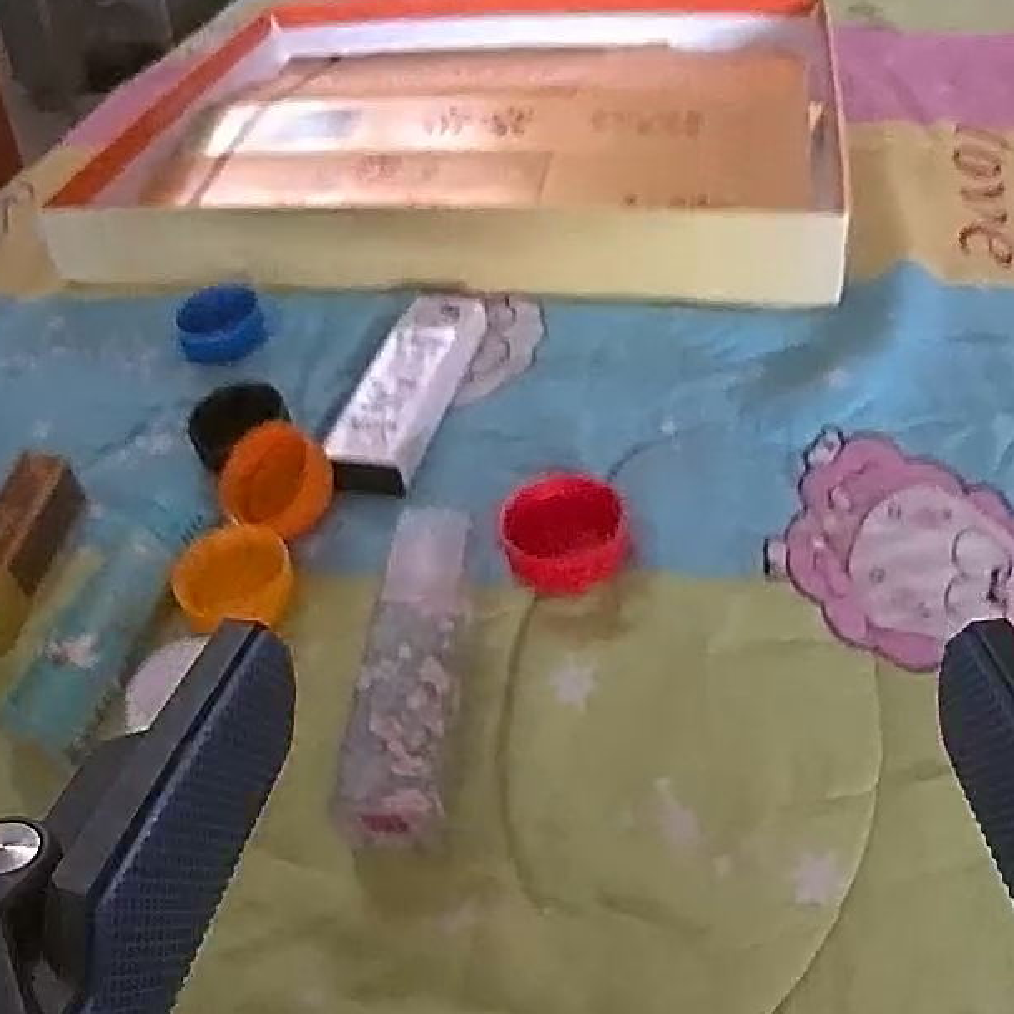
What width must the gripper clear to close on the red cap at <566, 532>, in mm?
Approximately 32 mm
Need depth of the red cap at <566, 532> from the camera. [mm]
Approximately 250 mm
